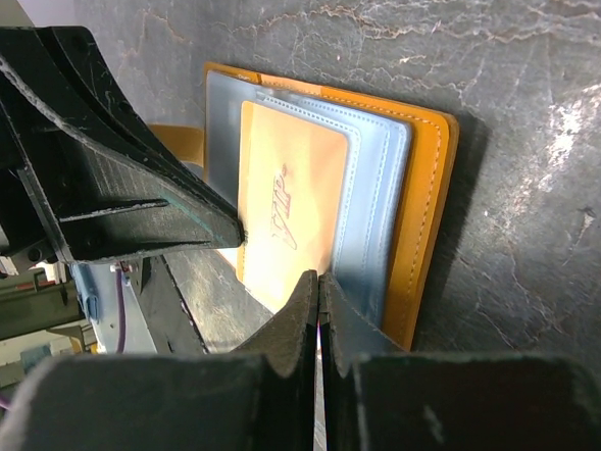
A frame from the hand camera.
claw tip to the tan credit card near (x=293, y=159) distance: 4.6 centimeters
